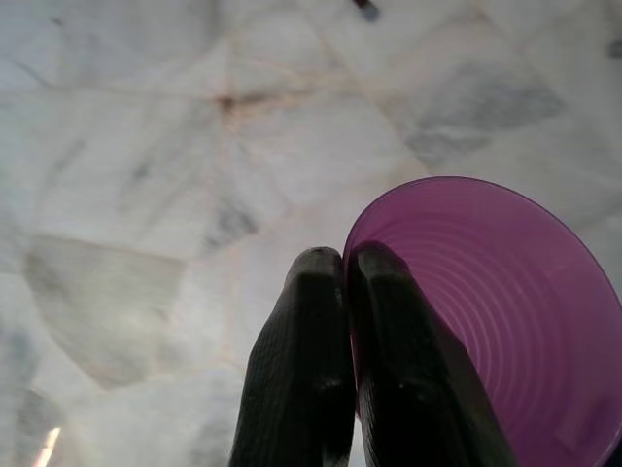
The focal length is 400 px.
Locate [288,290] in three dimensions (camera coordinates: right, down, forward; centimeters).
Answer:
(-0.5, 1.0, 7.2)

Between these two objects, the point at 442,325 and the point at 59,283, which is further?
the point at 59,283

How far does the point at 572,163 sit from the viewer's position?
0.790 meters

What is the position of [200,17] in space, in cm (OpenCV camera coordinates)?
(-24.9, -47.3, 86.5)

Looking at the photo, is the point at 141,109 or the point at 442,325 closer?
the point at 442,325

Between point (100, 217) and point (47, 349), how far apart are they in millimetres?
291

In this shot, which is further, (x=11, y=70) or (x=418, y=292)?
(x=11, y=70)

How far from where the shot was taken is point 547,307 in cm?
11.4

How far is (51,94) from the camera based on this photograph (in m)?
0.890

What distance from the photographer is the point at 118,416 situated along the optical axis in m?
0.755

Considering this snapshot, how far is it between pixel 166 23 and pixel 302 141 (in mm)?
421

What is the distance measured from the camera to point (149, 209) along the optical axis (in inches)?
32.09

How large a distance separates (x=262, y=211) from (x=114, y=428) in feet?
1.654

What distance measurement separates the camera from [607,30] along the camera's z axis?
80.4 cm

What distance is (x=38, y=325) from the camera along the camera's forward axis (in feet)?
2.685

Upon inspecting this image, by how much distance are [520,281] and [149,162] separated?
83.5cm

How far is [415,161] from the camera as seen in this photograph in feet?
2.547
